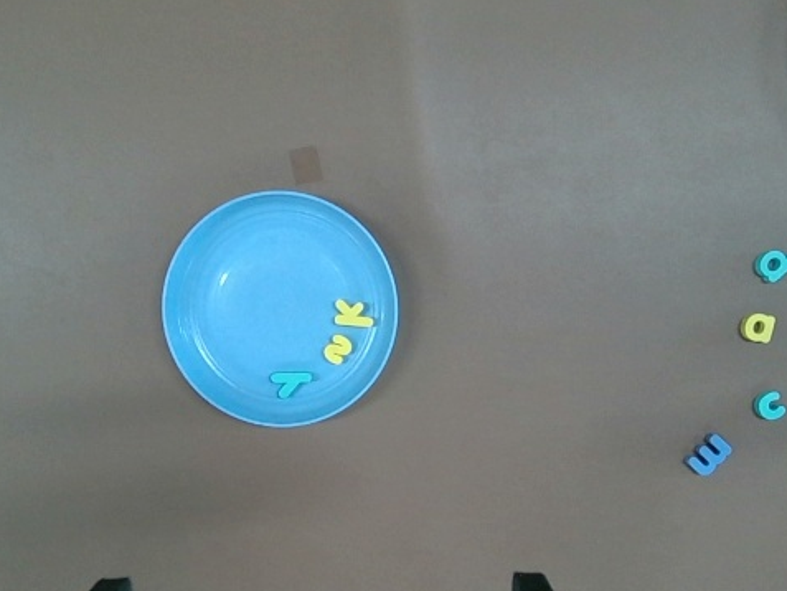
**Is the blue plate at pixel 279,264 located on the left relative to the gripper in this image? Return a boolean.**
True

**Find the distance between the blue plate at pixel 279,264 and the camera. (Unit: cm) Reply in plain English.**
The depth of the blue plate at pixel 279,264 is 54.9 centimeters.

**For alignment with the blue plate at pixel 279,264, how much vertical motion in the tool frame does the gripper need in cm? Reply in plain English.**
The end-effector-frame vertical offset from the gripper line to the blue plate at pixel 279,264 comes out to 9.7 centimeters up.

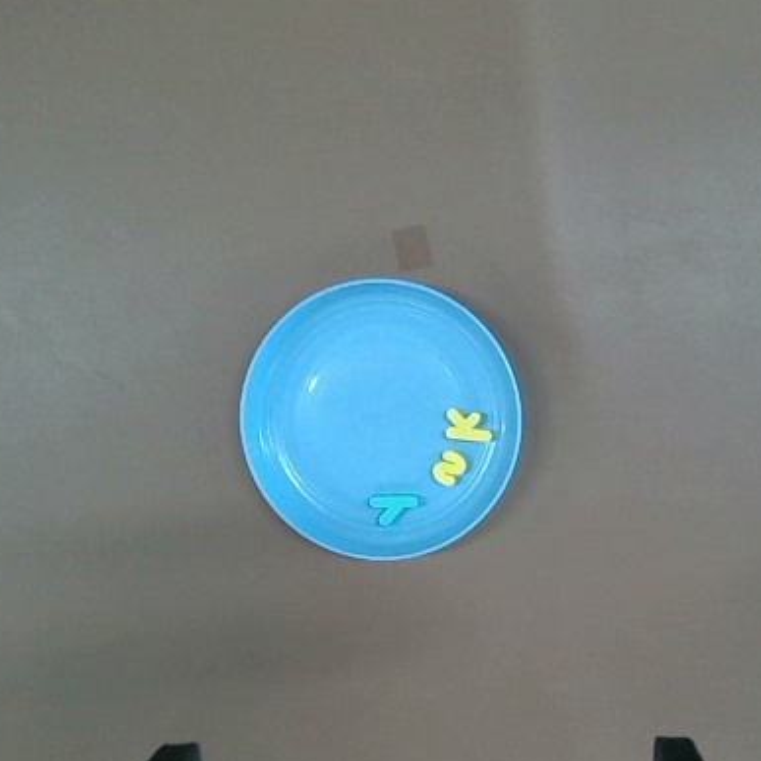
**Is the blue plate at pixel 370,453 located on the left relative to the gripper in this image? Return a boolean.**
True

**Find the distance between the blue plate at pixel 370,453 and the camera. (Unit: cm) Reply in plain English.**
The depth of the blue plate at pixel 370,453 is 55.7 centimeters.

**For alignment with the blue plate at pixel 370,453, how much vertical motion in the tool frame does the gripper need in cm? Reply in plain English.**
The end-effector-frame vertical offset from the gripper line to the blue plate at pixel 370,453 comes out to 3.7 centimeters up.

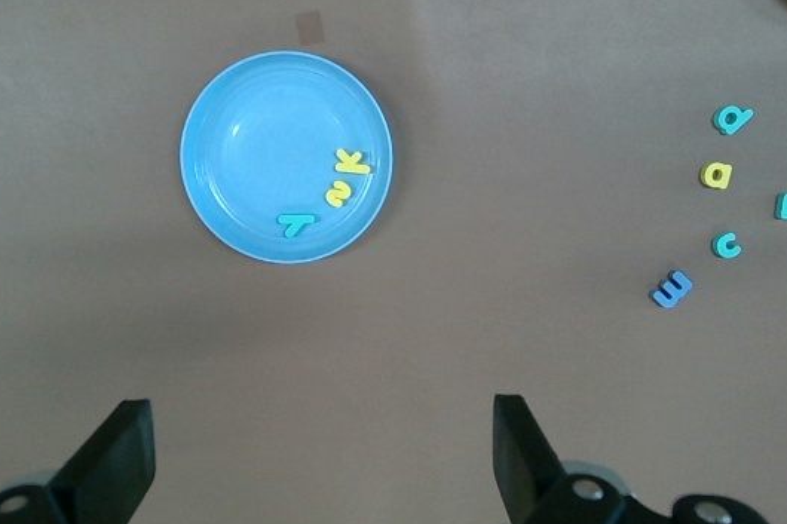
**Is the blue plate at pixel 279,183 located on the left relative to the gripper in this image? Return a boolean.**
True

**Find the distance between the blue plate at pixel 279,183 and the camera. (Unit: cm) Reply in plain English.**
The depth of the blue plate at pixel 279,183 is 55.8 centimeters.

**For alignment with the blue plate at pixel 279,183, how much vertical motion in the tool frame does the gripper need in cm? Reply in plain English.**
The end-effector-frame vertical offset from the gripper line to the blue plate at pixel 279,183 comes out to 3.5 centimeters up.

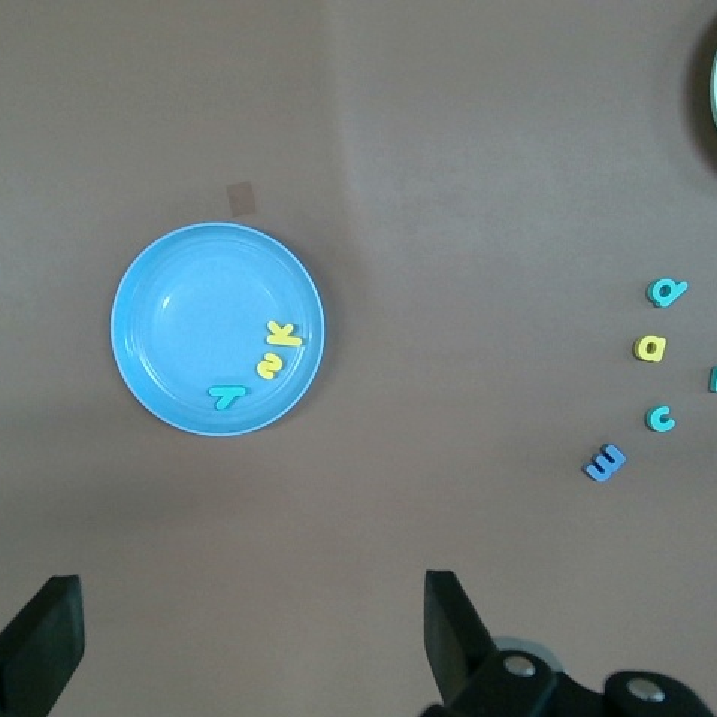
**Is the blue plate at pixel 209,354 located on the left relative to the gripper in this image? Return a boolean.**
True

**Find the distance between the blue plate at pixel 209,354 and the camera. (Unit: cm) Reply in plain English.**
The depth of the blue plate at pixel 209,354 is 55.7 centimeters.

**For alignment with the blue plate at pixel 209,354, how much vertical motion in the tool frame does the gripper need in cm? Reply in plain English.**
The end-effector-frame vertical offset from the gripper line to the blue plate at pixel 209,354 comes out to 3.7 centimeters up.

